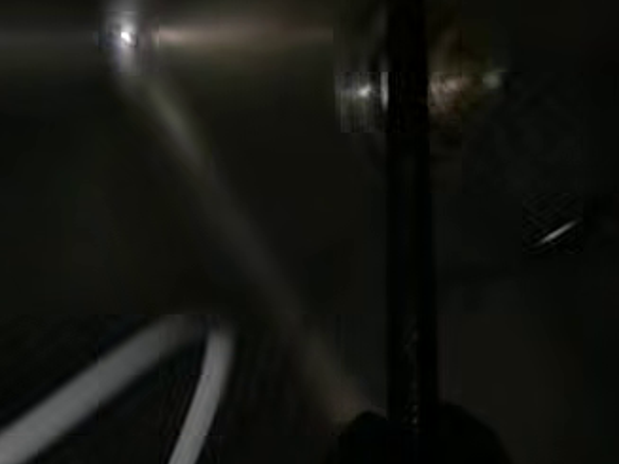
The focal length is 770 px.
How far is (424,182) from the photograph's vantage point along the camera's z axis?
106 mm

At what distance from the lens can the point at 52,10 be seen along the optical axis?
479 millimetres

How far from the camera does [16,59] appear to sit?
0.47 metres

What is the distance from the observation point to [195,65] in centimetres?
48.6

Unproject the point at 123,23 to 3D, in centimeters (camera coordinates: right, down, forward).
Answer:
(-11.4, -12.8, 49.6)

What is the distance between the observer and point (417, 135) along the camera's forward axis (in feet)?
0.35

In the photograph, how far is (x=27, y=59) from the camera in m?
0.48

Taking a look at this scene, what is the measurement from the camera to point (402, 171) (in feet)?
0.35

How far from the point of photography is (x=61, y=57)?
1.595 feet

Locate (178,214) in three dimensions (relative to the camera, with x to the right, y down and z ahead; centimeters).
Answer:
(-7.5, -0.9, 45.2)

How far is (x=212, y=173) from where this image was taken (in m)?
0.47
